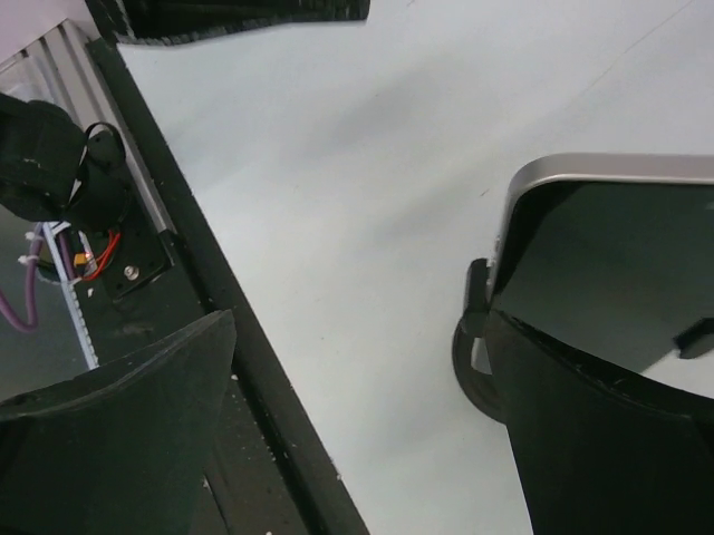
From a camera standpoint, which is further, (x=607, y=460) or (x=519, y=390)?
(x=519, y=390)

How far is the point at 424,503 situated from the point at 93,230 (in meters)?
0.404

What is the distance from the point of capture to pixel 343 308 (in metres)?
0.390

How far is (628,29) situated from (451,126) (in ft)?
0.605

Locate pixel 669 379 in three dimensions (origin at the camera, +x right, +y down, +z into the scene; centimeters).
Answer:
(22.7, 8.0, 31.7)

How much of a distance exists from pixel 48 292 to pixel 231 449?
0.282 m

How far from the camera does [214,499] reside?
0.362m

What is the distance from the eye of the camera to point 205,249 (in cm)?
44.4

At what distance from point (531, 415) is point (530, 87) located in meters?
0.381

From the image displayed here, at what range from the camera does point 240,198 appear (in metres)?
0.446

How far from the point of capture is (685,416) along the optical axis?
0.061 m

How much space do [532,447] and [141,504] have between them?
0.298 feet

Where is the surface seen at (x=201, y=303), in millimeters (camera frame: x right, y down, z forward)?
(-155, 32, 419)

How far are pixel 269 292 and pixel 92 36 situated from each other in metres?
0.483

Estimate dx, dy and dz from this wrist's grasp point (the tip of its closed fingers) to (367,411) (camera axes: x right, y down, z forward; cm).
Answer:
(0.6, 10.0, 21.2)

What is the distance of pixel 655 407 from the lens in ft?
0.225

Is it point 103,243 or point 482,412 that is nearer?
point 482,412

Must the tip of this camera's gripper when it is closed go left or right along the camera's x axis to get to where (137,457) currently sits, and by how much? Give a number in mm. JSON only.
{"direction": "left", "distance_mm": 44}

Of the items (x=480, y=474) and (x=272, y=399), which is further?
(x=272, y=399)

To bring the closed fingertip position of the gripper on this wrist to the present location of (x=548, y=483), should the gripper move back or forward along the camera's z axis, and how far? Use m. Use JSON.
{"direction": "back", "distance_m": 0.049}

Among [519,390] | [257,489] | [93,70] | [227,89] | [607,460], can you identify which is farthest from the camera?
[93,70]

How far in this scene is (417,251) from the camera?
0.388 metres

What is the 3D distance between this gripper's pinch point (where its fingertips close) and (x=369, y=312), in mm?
235

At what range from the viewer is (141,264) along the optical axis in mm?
438

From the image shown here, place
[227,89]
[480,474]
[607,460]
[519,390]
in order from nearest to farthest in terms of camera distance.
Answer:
[607,460], [519,390], [480,474], [227,89]

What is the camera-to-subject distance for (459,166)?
0.401 meters

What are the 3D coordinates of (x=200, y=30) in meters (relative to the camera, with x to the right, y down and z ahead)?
(-0.055, -0.082, 0.147)
